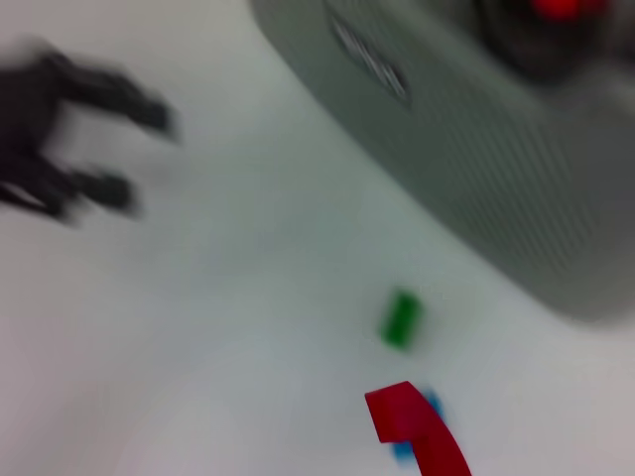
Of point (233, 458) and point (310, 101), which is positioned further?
point (310, 101)

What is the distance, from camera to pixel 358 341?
366 mm

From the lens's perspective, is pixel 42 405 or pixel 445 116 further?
pixel 42 405

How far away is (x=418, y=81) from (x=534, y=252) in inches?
4.30

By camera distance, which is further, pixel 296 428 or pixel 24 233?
pixel 24 233

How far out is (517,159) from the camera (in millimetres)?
261

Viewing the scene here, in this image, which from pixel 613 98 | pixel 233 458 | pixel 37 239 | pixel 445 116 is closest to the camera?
pixel 613 98

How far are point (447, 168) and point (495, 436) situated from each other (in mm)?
154

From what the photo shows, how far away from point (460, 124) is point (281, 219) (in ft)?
0.52

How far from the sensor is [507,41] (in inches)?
14.20

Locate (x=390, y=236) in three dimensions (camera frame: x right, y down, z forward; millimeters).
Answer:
(43, -2, 389)

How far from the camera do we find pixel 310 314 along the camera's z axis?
37.5 centimetres

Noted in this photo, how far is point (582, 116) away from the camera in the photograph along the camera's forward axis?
0.21m

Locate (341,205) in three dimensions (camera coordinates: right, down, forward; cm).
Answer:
(1.2, -2.3, 39.9)

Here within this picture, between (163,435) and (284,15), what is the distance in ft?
0.84

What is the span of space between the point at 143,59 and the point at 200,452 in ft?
0.94

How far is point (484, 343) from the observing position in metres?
0.36

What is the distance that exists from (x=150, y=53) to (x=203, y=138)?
0.287ft

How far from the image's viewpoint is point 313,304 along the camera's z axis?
0.38 metres

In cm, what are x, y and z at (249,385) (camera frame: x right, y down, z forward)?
(-4.5, 8.8, 36.2)

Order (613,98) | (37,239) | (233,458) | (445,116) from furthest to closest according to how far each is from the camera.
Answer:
1. (37,239)
2. (233,458)
3. (445,116)
4. (613,98)

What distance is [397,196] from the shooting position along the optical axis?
15.66 inches

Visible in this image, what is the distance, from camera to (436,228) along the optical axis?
0.39 meters
